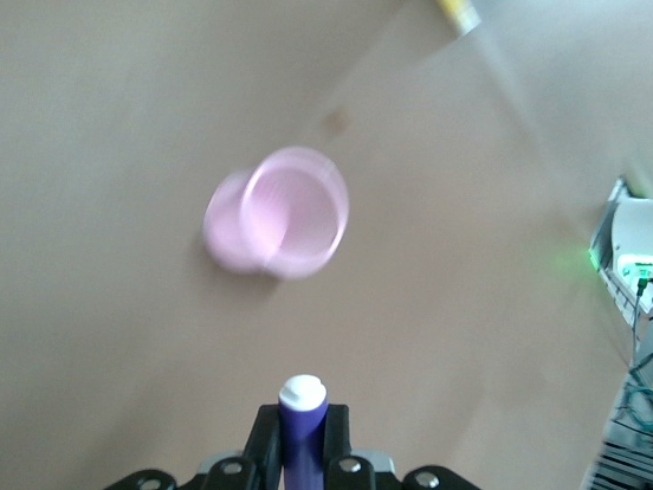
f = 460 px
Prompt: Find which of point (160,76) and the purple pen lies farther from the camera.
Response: Point (160,76).

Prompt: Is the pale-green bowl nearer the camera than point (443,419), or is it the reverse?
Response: I don't see any pale-green bowl in this image.

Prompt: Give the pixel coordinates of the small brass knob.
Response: I'd need a view that shows the small brass knob, and this one doesn't.

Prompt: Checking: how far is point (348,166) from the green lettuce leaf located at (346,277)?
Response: I can't tell, because I don't see any green lettuce leaf.

